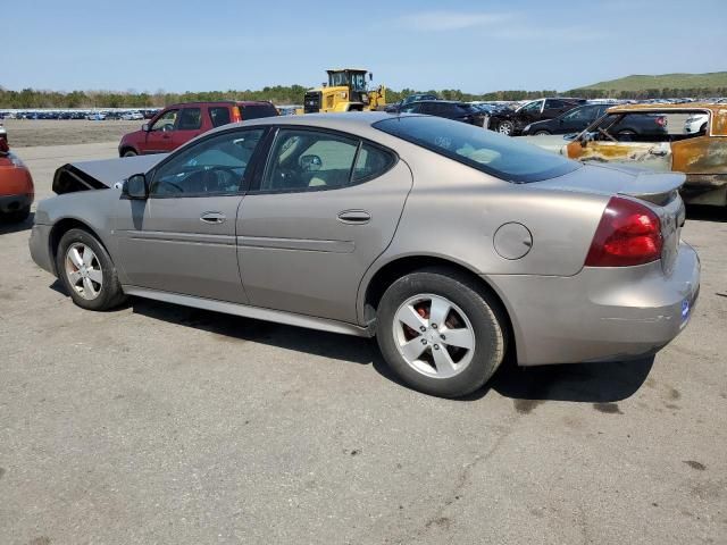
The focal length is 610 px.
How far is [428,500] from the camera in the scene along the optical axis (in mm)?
2518

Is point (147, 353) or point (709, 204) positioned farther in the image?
point (709, 204)

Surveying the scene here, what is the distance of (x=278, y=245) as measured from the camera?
364 centimetres

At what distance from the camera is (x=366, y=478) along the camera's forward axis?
2674 millimetres

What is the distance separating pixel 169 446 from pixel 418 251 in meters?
1.58

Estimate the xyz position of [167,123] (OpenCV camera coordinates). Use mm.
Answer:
(-4340, -3308, 13414)

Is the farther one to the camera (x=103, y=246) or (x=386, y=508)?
(x=103, y=246)

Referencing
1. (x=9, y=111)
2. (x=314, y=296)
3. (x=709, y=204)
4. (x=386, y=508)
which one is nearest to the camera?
(x=386, y=508)

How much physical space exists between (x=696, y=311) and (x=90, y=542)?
432 cm

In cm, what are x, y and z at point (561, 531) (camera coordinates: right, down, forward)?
(76, 99, 231)

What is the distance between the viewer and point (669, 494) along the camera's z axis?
8.23 ft

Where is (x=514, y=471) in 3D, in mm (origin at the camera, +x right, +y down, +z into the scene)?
(670, 887, 2695)

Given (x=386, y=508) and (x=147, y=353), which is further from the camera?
(x=147, y=353)

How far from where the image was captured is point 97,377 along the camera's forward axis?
372 centimetres

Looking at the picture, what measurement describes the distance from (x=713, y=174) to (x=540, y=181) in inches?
227

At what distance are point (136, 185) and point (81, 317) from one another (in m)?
1.27

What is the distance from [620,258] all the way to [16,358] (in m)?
3.75

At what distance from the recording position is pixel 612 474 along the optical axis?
8.71 feet

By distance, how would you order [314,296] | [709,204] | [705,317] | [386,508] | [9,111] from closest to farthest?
[386,508], [314,296], [705,317], [709,204], [9,111]

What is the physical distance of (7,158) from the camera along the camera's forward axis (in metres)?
7.59

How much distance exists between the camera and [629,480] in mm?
2605

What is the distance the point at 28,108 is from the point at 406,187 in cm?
9094

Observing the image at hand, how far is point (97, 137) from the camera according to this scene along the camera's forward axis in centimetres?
3002
